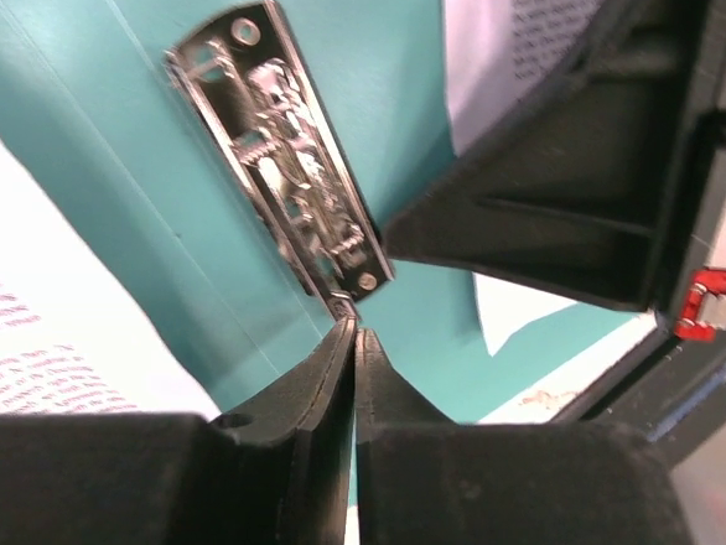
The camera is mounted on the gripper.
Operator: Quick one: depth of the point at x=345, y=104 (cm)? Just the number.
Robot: 14.2
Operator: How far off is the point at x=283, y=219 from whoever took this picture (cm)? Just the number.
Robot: 14.7
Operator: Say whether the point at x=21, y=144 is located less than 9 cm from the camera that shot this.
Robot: nope
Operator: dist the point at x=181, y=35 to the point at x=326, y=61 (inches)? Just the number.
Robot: 1.5
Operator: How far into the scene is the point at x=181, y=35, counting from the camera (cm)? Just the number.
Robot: 12.0
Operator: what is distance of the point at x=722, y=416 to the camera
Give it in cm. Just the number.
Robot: 34.0
